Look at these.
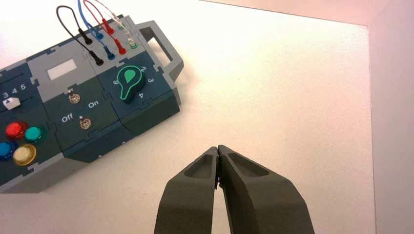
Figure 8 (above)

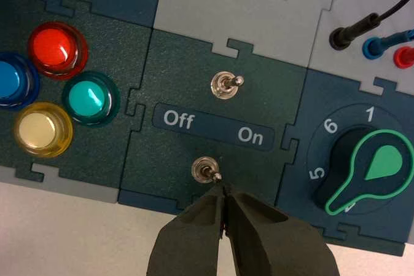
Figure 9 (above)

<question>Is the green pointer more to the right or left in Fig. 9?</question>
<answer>right</answer>
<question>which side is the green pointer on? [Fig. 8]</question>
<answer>left</answer>
